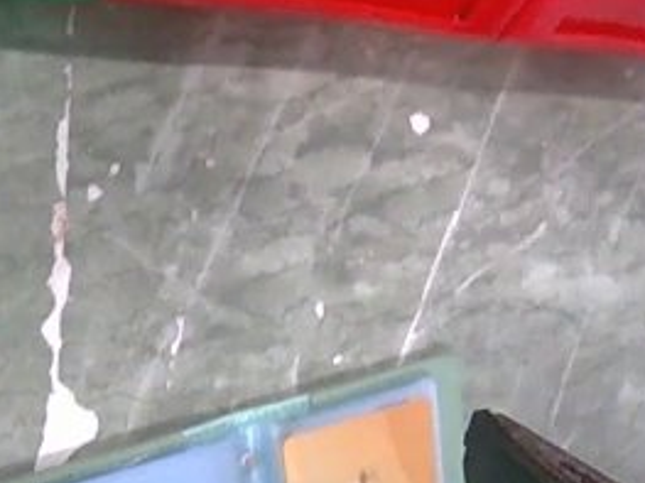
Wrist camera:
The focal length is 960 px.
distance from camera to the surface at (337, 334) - 30.3cm
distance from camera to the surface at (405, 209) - 31.4cm
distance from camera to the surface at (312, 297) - 29.7cm
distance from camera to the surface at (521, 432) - 13.1cm
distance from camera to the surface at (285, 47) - 28.6cm
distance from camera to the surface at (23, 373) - 24.9cm
